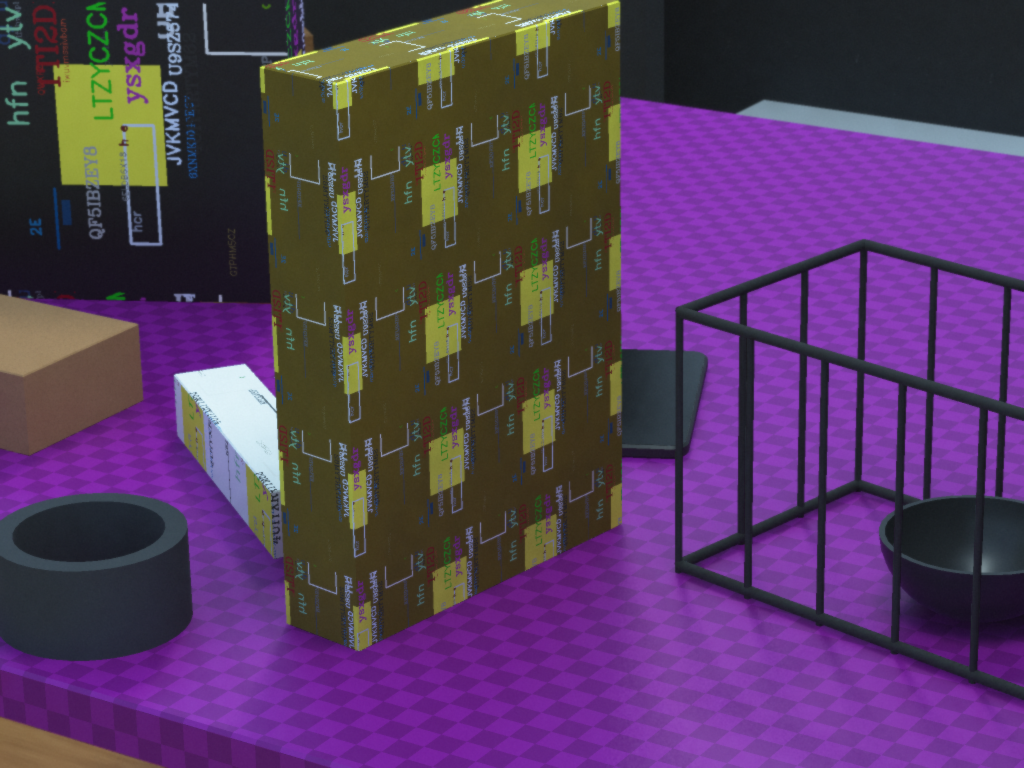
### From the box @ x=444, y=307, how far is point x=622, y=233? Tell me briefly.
approx 64cm

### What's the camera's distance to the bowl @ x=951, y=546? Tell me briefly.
The camera is 154cm from the bowl @ x=951, y=546.

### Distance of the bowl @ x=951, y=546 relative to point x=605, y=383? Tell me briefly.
Somewhere around 20cm.

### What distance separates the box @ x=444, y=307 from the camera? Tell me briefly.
146cm, roughly.

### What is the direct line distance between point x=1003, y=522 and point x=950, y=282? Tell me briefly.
Estimated: 46cm.

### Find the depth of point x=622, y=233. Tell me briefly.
Its depth is about 209cm.

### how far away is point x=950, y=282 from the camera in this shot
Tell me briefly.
Approximately 198cm.

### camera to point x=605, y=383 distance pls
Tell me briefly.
Its depth is about 157cm.

